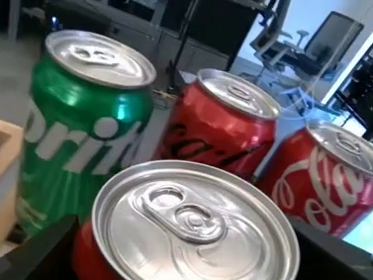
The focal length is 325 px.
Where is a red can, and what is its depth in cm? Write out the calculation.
Location: (183, 258)
Opposite edges: (72, 258), (299, 258)
Apparent size = 299 - 72 = 227 px
Actual size ~ 5.6 cm
Depth = focal length * actual size / apparent size = 325 * 5.6 / 227 = 8.0 cm
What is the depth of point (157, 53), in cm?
300.4
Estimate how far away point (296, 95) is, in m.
4.05
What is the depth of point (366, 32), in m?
3.33
